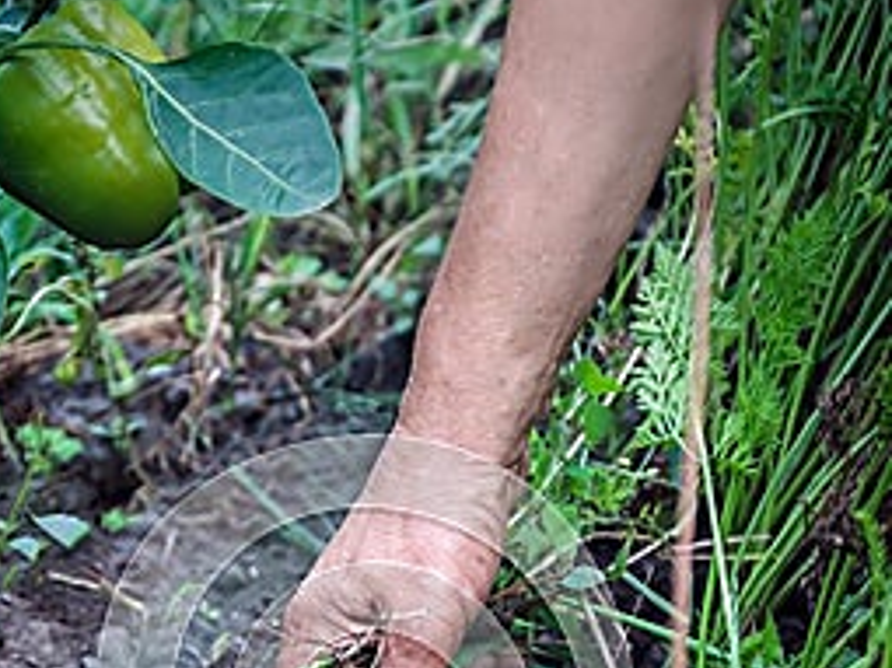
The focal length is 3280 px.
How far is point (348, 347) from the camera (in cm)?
165.0
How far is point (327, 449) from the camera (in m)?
1.55
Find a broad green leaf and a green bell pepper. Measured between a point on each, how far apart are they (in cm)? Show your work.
Broad green leaf: at (243, 127), depth: about 127.4 cm
Green bell pepper: at (75, 124), depth: about 128.1 cm
Gap in the image plane: about 6.6 cm
Depth gap = 128.1 - 127.4 = 0.7 cm
Distance = sqrt(gap in the image plane^2 + depth gap^2) = sqrt(6.6^2 + 0.7^2) = 6.6 cm
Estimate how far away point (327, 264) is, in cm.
172.4
